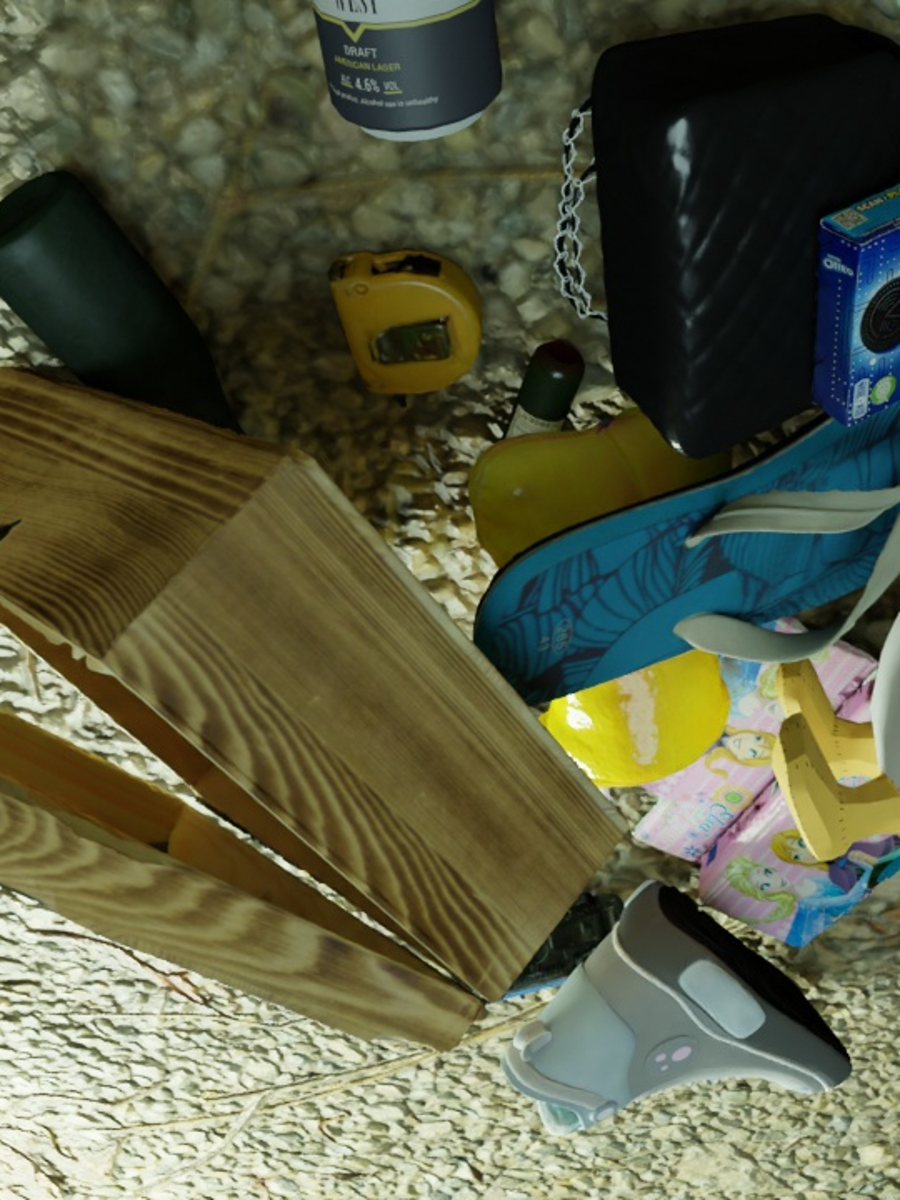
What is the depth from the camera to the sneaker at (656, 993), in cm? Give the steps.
Edge pixels: (625, 902), (842, 1081)
Real size across the line of sight: about 17.5 cm
Size in pixels = sqrt((842 - 625)^2 + (1081 - 902)^2) = 281 px
Focal length: about 1530 px
Distance = focal length * real size / size in pixels = 1530 * 17.5 / 281 = 95.3 cm
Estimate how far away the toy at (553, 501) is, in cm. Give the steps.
Edge pixels: (630, 409), (630, 787)
Real size across the line of sight: about 17.8 cm
Size in pixels = 787 - 409 = 378 px
Distance = focal length * real size / size in pixels = 1530 * 17.8 / 378 = 72.0 cm
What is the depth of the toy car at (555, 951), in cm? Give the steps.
Edge pixels: (609, 892), (525, 996)
Real size across the line of sight: about 8.4 cm
Size in pixels = sqrt((609 - 525)^2 + (996 - 892)^2) = 134 px
Distance = focal length * real size / size in pixels = 1530 * 8.4 / 134 = 95.9 cm
